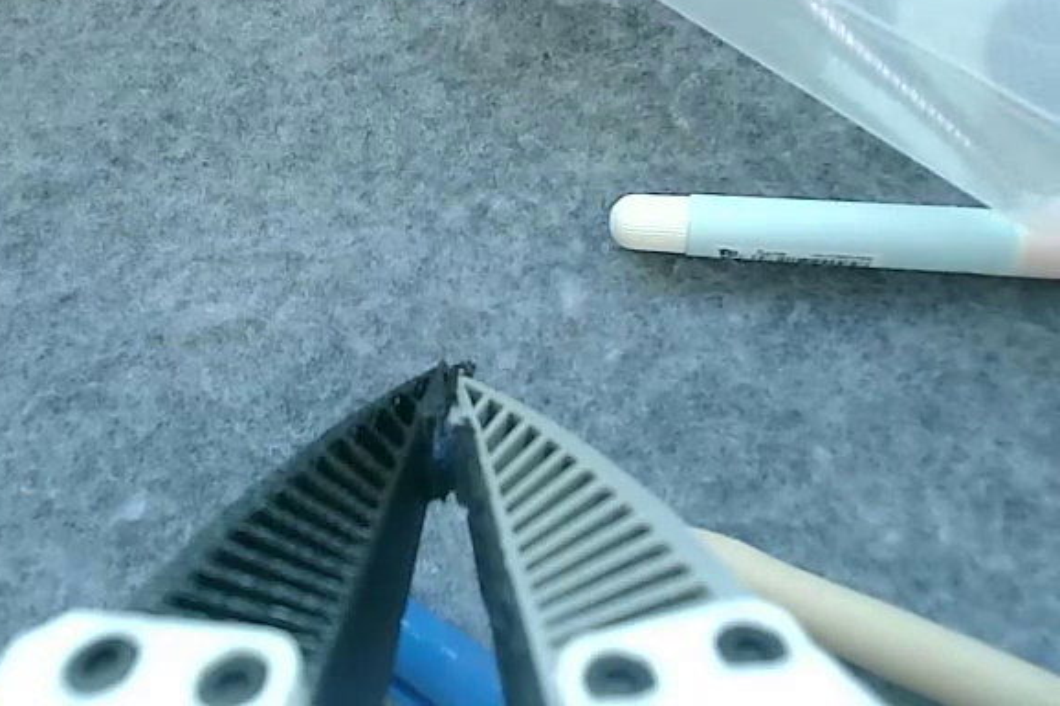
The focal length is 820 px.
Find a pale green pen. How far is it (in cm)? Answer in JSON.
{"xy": [822, 235], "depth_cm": 17.3}
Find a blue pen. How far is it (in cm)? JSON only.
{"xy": [439, 668], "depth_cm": 14.5}
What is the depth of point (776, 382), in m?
0.166
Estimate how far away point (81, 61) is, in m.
0.240
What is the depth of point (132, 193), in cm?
21.3
